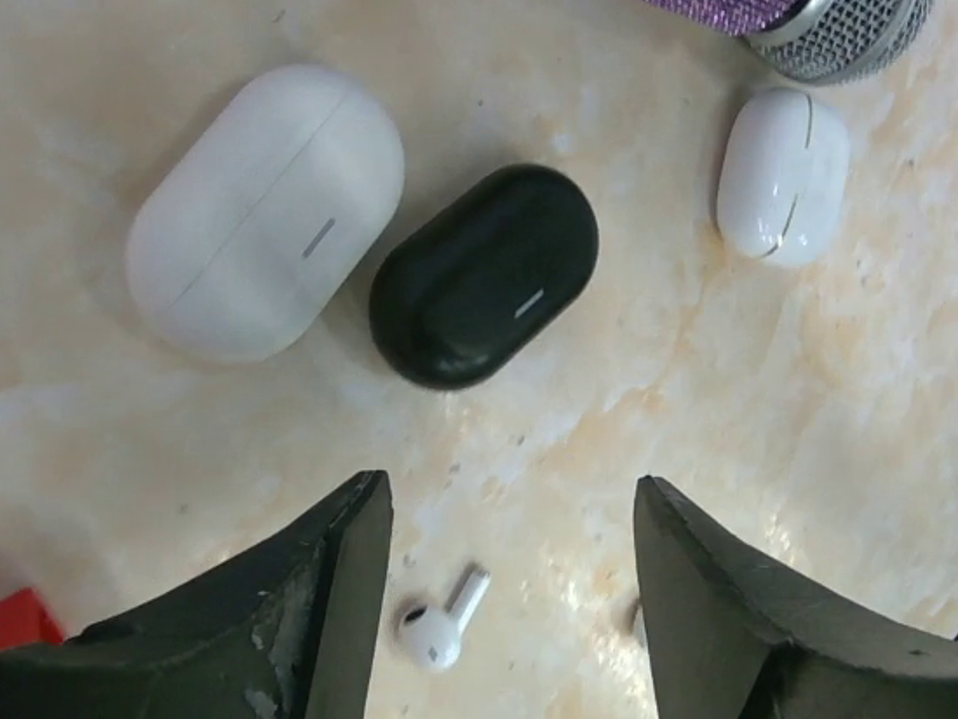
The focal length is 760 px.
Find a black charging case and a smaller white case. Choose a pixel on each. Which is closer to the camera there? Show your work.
Black charging case: pixel (481, 277), depth ≈ 17.8 cm
Smaller white case: pixel (784, 173), depth ≈ 22.6 cm
Comparison: 17.8 < 22.6
Closer: black charging case
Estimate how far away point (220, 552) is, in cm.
17.8
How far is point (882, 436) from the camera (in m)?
0.322
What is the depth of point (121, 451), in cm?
16.2
